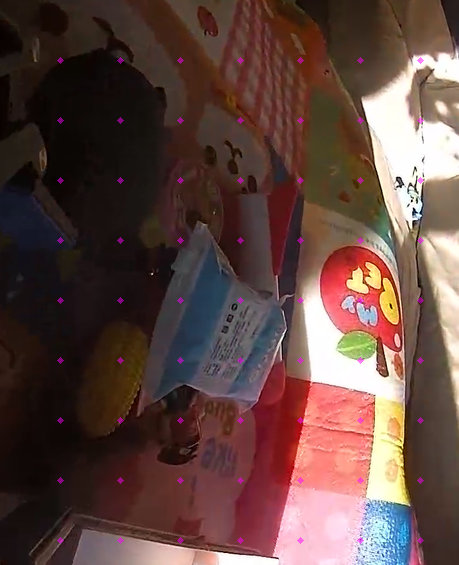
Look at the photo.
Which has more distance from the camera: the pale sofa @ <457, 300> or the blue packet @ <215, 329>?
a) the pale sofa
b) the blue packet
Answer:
a
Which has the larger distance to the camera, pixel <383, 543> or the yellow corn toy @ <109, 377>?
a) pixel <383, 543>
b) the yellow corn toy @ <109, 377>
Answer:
a
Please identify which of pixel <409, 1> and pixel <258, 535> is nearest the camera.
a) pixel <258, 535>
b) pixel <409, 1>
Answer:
a
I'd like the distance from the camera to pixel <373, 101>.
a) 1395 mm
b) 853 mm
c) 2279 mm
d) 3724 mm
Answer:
a
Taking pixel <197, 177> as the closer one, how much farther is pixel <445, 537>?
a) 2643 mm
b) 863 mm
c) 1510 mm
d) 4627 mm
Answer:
b
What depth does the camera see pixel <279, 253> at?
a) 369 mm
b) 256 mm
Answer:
a
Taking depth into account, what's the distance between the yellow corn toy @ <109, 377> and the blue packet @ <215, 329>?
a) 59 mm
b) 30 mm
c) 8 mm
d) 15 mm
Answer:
a
